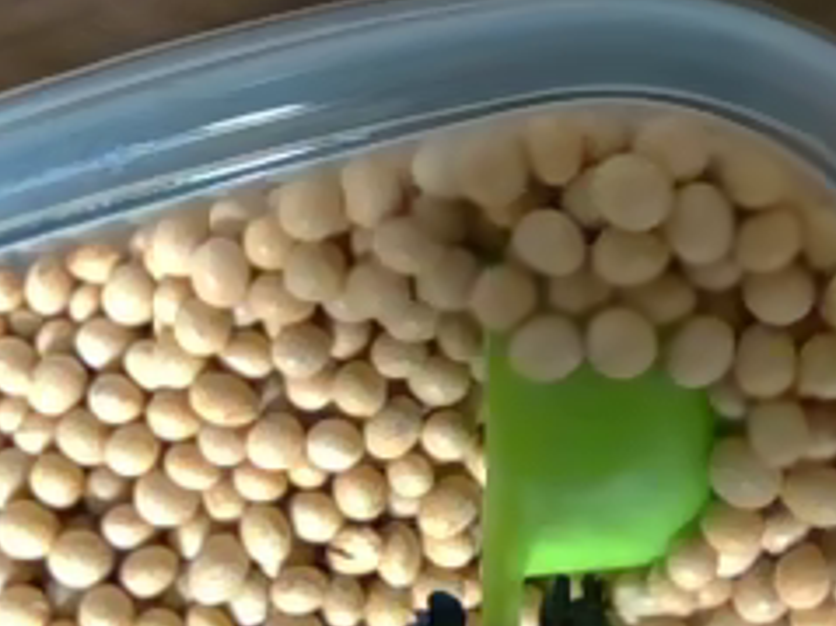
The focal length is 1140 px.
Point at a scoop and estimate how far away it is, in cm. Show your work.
Pixel: (596, 494)
Edges: (485, 517), (691, 521)
Size in pixels = sqrt((691 - 485)**2 + (521 - 517)**2) = 206 px
Real size ~ 2.1 cm
Depth = focal length * real size / size in pixels = 1140 * 2.1 / 206 = 11.6 cm
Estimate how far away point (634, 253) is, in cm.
10.6
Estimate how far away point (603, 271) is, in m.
0.11
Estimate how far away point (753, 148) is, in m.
0.10
